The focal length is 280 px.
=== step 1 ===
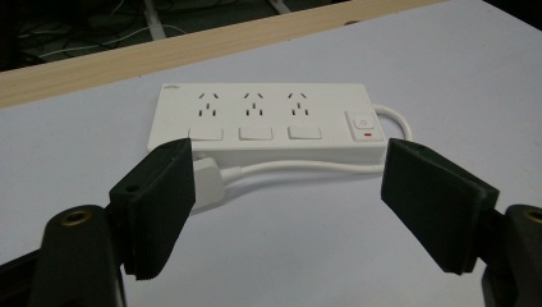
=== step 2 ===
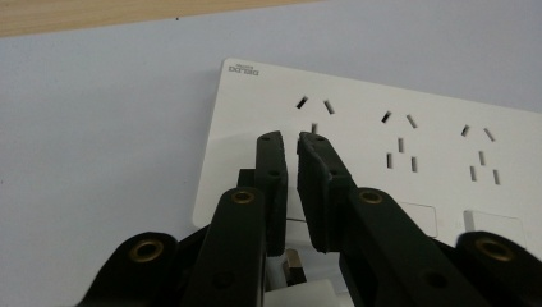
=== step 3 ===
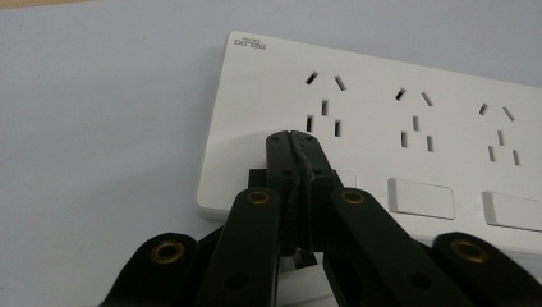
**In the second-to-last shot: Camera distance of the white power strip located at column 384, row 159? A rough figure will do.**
0.13 m.

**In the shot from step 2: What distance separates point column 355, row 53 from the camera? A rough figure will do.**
0.18 m.

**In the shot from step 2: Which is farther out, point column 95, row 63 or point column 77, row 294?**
Point column 95, row 63.

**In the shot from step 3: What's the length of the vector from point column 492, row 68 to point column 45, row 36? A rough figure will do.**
0.27 m.

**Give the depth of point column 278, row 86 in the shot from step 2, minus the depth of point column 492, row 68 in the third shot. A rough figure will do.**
-0.04 m.

